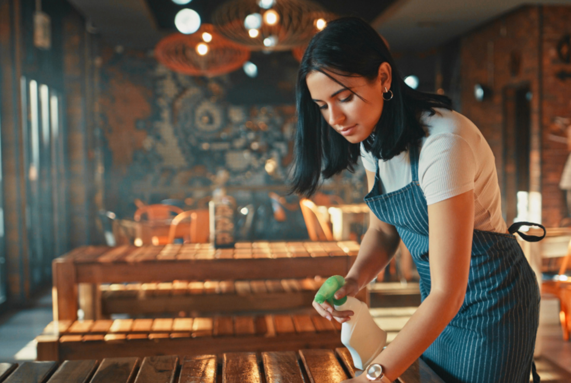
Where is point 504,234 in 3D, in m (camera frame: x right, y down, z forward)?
(0.50, 0.10, 1.14)

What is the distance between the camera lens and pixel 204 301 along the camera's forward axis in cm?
307

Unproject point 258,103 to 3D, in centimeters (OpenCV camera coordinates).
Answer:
(-46, -152, 854)

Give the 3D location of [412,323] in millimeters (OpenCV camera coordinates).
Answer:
(245, 253, 954)

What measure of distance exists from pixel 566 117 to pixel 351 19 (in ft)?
20.1

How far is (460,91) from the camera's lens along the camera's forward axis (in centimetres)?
798

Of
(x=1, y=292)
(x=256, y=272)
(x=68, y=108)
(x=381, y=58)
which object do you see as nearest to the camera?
(x=381, y=58)

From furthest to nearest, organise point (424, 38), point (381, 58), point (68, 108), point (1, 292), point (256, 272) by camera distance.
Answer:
point (424, 38)
point (68, 108)
point (1, 292)
point (256, 272)
point (381, 58)

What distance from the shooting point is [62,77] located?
6461 mm

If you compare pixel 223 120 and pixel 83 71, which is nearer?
pixel 83 71

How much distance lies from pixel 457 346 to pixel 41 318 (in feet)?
12.8

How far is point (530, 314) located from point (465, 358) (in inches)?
7.3

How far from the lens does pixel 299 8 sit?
14.4 feet

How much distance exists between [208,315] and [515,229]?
2.84 m

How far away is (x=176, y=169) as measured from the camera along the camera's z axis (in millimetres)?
8539

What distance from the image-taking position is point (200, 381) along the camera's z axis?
1.20m

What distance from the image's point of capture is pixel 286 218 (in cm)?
768

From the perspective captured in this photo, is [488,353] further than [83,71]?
No

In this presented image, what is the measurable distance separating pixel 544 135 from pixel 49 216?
19.9ft

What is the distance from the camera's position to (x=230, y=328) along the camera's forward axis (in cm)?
251

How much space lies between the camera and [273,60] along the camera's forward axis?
854 centimetres

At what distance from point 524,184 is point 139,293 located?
19.9 feet
